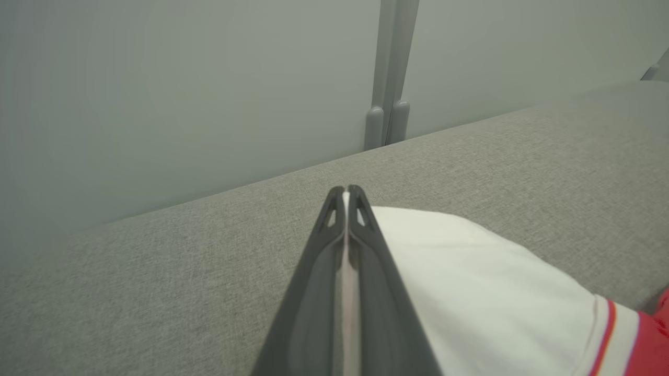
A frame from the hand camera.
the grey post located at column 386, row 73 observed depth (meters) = 0.472
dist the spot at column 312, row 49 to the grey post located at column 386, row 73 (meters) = 0.151
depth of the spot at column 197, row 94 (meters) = 0.387
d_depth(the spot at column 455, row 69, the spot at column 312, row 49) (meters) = 0.118
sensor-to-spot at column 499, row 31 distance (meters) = 0.487
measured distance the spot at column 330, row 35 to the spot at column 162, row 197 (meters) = 0.395
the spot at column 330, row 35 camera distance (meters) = 0.394
